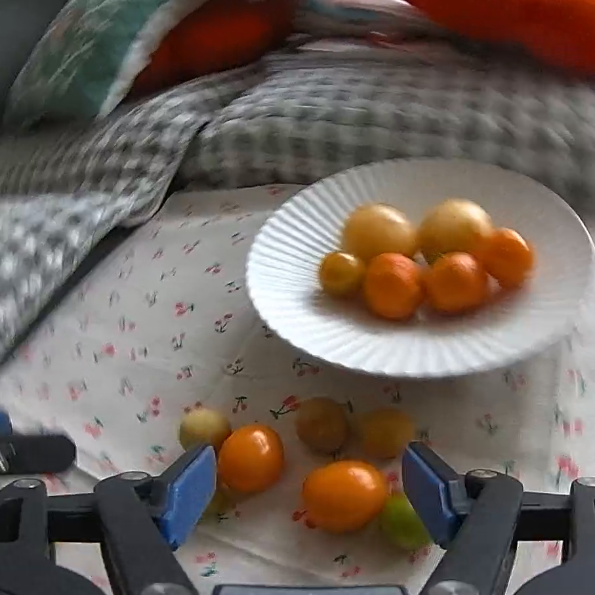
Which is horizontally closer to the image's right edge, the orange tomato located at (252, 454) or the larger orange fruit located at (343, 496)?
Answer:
The larger orange fruit
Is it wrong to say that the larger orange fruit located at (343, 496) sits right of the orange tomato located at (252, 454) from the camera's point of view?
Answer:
No
